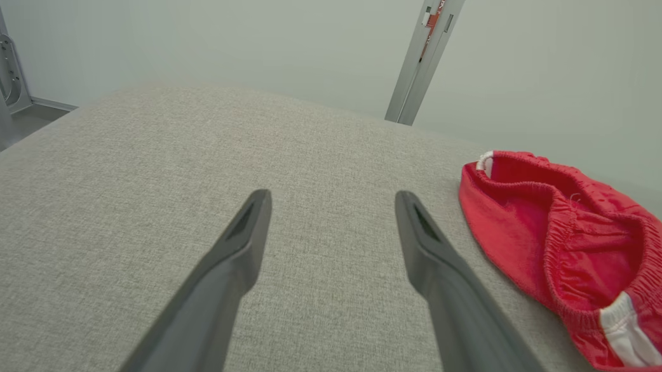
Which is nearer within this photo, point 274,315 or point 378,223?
point 274,315

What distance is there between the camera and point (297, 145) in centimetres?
32.6

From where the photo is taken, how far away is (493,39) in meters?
0.647

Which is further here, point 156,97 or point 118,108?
point 156,97

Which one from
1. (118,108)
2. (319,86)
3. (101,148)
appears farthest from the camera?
(319,86)

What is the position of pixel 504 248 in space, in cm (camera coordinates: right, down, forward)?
(13.7, 4.9, 24.5)

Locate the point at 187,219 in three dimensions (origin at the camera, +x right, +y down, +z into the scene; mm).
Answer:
(-103, 24, 219)

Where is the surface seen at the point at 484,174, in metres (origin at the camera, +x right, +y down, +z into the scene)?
(0.139, -0.010, 0.283)

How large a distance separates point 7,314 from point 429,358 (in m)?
0.232

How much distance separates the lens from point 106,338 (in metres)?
0.153

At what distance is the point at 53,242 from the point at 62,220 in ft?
0.061

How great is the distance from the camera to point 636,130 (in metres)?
0.723

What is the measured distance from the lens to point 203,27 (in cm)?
68.3

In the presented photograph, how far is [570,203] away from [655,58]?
707 millimetres

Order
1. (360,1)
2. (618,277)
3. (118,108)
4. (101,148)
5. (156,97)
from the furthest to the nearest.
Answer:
(360,1) → (156,97) → (118,108) → (101,148) → (618,277)

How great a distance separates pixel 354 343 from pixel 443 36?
2.181 feet

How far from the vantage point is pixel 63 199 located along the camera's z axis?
0.213m

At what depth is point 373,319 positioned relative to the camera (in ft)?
0.626

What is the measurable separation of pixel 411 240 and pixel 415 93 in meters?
0.704

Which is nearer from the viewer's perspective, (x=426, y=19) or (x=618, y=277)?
(x=618, y=277)

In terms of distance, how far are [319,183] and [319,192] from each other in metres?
0.013

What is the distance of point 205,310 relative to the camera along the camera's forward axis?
0.212ft

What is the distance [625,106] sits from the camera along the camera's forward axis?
0.695 metres
